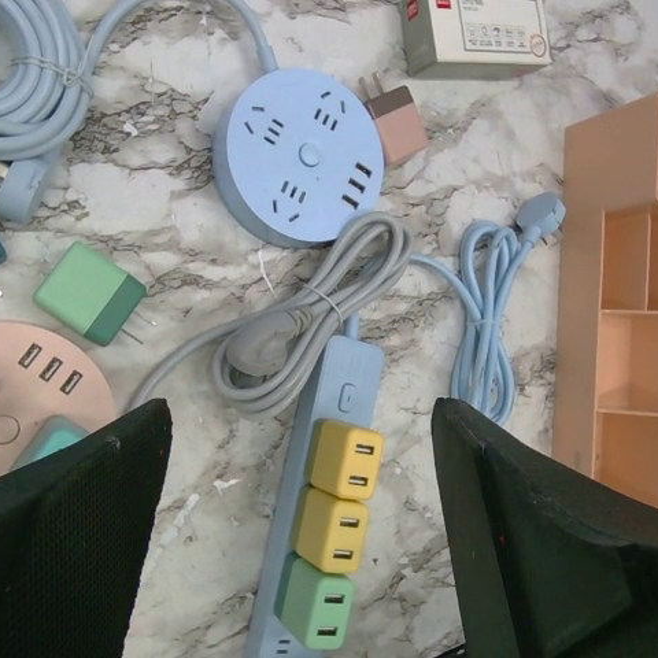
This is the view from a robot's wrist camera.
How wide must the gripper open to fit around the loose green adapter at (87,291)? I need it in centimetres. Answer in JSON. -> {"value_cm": 4.5}
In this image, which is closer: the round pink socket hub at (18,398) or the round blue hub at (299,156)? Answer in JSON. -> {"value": "round pink socket hub"}
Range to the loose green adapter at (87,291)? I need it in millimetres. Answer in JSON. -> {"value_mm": 314}
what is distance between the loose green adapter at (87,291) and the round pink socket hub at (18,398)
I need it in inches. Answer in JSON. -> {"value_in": 2.5}
